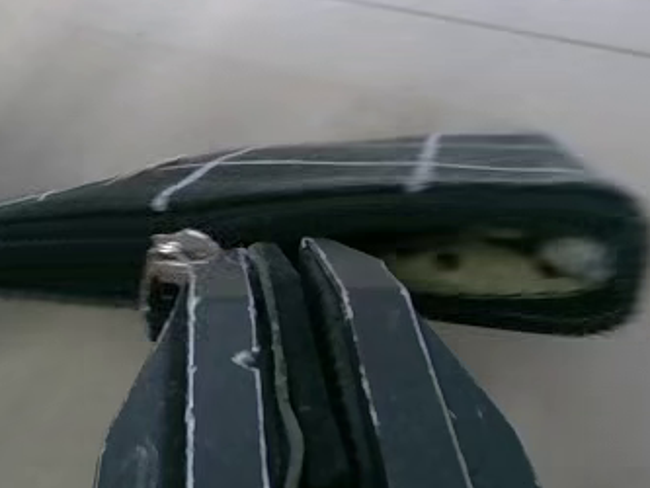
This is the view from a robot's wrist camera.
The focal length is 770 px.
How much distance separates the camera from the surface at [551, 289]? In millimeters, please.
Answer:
109 mm
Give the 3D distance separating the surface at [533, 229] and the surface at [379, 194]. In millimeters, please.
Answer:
20 mm
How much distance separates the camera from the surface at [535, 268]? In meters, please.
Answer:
0.11 m
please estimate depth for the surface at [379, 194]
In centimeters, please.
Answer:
10 cm
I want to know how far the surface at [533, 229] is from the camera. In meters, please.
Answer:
0.10 m
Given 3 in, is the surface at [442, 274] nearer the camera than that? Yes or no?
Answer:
no
